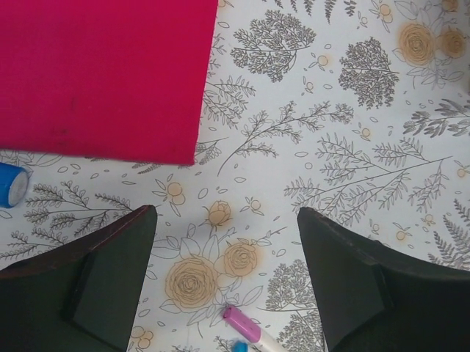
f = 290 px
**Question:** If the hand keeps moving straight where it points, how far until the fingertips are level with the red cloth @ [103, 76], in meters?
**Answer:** Roughly 0.093 meters.

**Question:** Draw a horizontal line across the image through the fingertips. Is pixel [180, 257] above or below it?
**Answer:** In the image, pixel [180, 257] is below the fingertips.

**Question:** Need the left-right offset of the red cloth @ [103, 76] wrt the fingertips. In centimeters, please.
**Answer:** Close to 8.3 centimeters left.

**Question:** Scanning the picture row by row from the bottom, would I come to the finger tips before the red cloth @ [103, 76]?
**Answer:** Yes.

